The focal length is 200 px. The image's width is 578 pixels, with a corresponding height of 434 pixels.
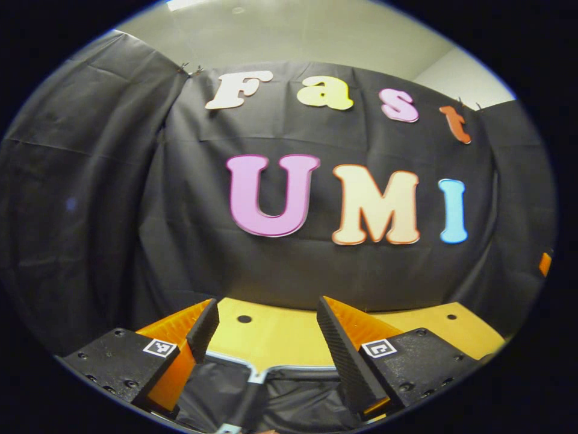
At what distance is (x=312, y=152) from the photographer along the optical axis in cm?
60.4

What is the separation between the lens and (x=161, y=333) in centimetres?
7.0

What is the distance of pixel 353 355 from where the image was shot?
0.06 metres

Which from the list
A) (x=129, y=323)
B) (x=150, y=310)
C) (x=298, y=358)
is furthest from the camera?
(x=150, y=310)

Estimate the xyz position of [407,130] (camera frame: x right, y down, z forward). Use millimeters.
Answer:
(480, -384, 582)

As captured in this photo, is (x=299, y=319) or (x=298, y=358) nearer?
(x=298, y=358)

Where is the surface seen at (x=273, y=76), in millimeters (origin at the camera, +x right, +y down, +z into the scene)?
(-47, -689, 618)

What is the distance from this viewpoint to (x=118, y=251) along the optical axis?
49.2 cm

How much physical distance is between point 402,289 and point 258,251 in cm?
56.4

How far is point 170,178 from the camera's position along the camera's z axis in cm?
65.3

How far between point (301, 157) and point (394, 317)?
29.24 inches

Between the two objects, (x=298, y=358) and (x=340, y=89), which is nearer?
(x=298, y=358)

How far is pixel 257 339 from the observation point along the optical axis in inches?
18.00

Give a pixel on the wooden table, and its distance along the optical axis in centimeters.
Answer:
(270,337), 47.1 centimeters

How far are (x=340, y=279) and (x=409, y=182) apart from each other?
45.2 centimetres

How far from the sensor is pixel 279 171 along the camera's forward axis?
608mm

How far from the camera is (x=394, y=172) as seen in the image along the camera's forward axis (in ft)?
1.92

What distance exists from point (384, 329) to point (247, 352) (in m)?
0.48

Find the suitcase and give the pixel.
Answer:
(294,367)
